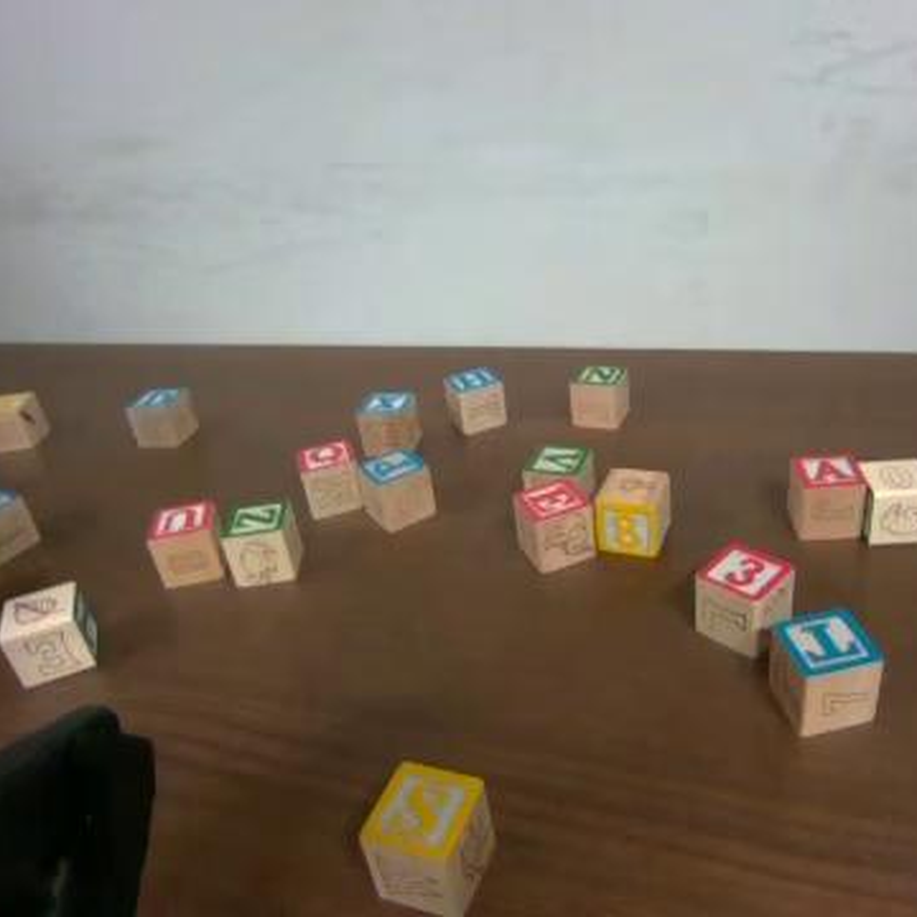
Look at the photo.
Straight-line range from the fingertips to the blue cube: 22 centimetres.
